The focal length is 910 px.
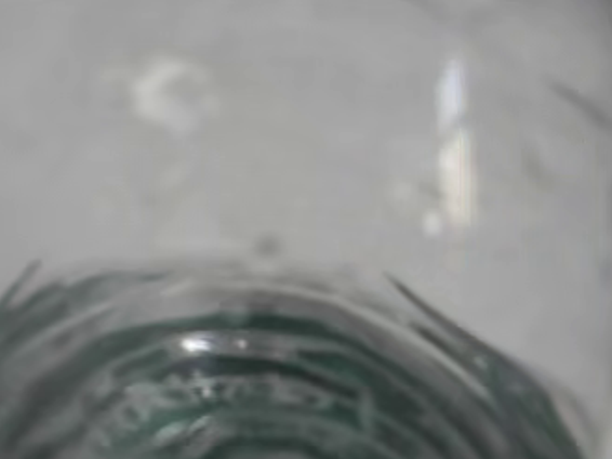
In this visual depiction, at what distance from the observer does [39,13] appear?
445 millimetres

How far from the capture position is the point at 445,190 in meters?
0.370

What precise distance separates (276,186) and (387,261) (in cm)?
5.8

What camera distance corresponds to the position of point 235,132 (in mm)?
384

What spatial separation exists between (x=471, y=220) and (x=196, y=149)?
0.111 m

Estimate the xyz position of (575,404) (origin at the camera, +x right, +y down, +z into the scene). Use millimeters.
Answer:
(73, 47, 260)

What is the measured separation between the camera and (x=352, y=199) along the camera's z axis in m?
0.353

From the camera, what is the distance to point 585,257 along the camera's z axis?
0.336m

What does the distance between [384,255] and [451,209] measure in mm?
48

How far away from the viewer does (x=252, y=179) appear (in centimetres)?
35.6

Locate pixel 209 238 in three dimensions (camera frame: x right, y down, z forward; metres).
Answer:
(-0.034, 0.003, 0.316)

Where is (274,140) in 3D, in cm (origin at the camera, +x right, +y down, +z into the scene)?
(-1.3, -3.8, 38.5)

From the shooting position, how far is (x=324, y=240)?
32.5 centimetres

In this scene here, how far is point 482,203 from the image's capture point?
363 millimetres

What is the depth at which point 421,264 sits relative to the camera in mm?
320
